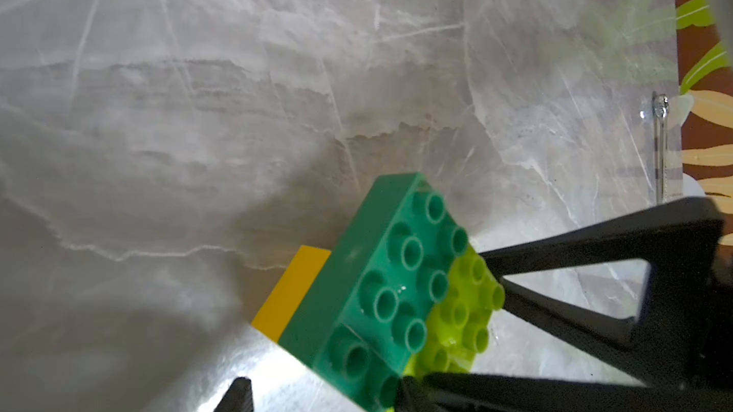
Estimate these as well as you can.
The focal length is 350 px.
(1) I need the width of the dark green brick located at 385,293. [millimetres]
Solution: roughly 36 millimetres
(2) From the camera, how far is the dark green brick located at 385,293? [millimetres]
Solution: Close to 98 millimetres.
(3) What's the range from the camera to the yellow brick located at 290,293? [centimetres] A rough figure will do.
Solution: About 11 centimetres.
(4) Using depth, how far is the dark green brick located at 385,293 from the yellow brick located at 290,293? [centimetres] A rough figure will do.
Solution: Somewhere around 3 centimetres.
